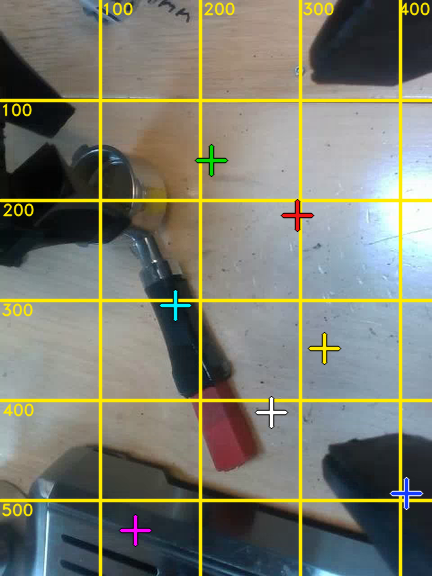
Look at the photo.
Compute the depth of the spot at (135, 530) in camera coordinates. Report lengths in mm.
About 308 millimetres
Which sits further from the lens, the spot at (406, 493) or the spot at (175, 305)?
The spot at (175, 305)
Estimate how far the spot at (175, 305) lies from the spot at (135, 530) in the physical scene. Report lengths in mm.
About 128 millimetres
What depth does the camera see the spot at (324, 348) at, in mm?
About 316 millimetres
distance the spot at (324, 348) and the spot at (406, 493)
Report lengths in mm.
About 224 millimetres
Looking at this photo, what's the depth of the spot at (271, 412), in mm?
About 332 millimetres
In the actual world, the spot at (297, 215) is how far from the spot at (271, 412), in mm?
About 119 millimetres
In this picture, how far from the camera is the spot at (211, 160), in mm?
About 341 millimetres
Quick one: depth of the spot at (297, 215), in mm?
About 320 millimetres
